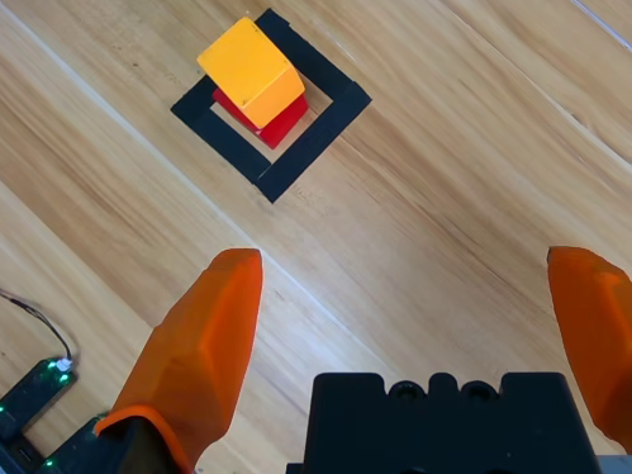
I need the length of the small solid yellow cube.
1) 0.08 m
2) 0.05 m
2) 0.05 m

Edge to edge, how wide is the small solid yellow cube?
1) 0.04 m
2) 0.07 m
1) 0.04 m

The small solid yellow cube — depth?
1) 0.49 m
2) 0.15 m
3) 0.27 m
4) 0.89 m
3) 0.27 m

